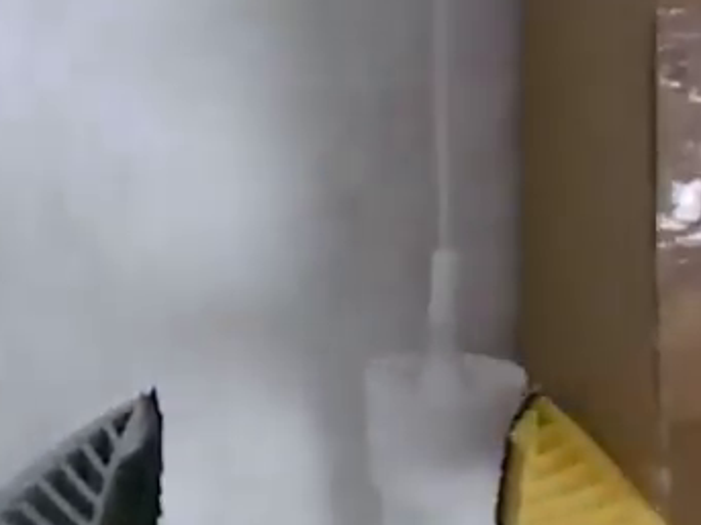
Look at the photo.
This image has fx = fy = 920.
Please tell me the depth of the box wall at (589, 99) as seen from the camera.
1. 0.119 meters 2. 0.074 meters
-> 1
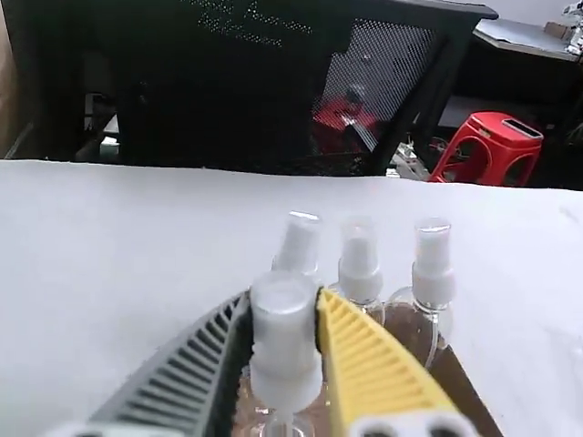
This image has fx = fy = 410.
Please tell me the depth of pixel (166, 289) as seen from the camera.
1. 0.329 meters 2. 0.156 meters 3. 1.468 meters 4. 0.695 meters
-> 1
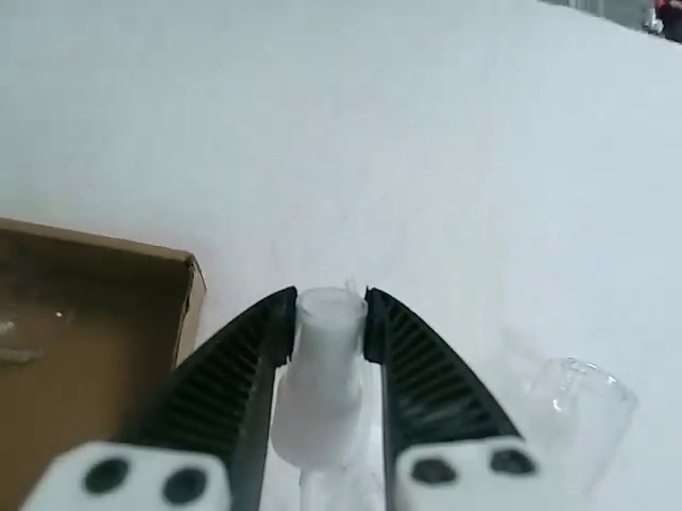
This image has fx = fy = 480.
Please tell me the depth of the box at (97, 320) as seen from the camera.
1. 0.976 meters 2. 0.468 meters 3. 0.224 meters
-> 3
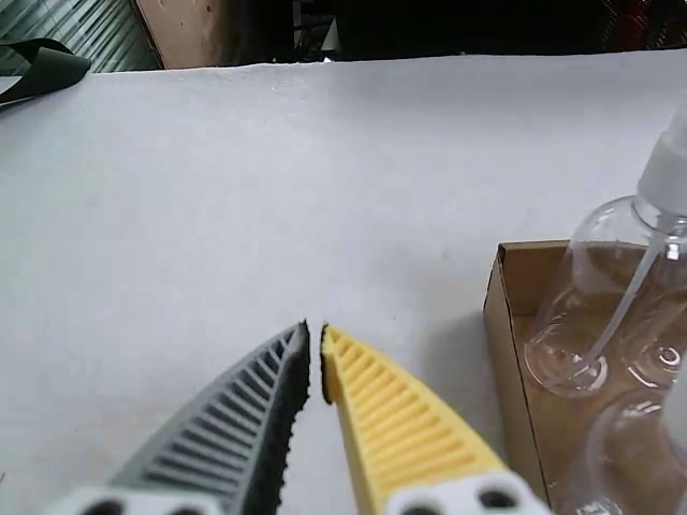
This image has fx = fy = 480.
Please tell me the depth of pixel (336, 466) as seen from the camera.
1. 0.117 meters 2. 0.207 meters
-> 2
